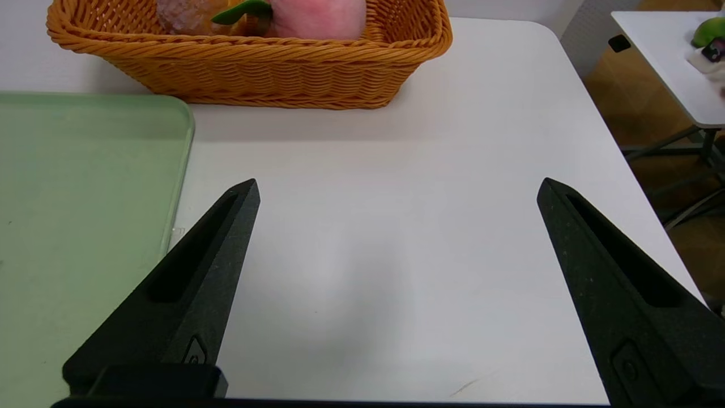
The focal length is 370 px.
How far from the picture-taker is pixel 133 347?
67 mm

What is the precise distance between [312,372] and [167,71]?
0.254 metres

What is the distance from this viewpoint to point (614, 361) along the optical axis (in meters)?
0.085

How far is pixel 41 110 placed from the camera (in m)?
0.322

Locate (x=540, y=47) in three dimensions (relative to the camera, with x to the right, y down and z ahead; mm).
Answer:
(216, -201, 455)

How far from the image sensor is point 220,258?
92 millimetres

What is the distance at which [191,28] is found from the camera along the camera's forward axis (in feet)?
1.018

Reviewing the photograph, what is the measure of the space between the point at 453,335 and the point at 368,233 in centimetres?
9.6

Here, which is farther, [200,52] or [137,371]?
[200,52]

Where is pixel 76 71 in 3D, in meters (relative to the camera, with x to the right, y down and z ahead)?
(-0.281, -0.134, 0.355)

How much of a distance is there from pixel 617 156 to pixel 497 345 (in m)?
0.245

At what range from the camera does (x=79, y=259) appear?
0.252 meters

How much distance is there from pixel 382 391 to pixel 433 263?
98mm

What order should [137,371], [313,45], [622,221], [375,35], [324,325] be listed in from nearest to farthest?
[137,371]
[324,325]
[313,45]
[622,221]
[375,35]

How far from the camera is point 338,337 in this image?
0.241 metres

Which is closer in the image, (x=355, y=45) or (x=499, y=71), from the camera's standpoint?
(x=355, y=45)

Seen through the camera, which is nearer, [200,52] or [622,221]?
[200,52]

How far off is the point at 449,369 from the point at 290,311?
0.110 metres

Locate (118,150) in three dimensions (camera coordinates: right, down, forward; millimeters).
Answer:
(-207, -49, 306)

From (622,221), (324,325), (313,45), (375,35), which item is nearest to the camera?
(324,325)

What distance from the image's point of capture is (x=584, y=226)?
0.329 ft

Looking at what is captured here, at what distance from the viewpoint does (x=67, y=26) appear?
0.255m

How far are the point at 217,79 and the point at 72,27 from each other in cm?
9.8
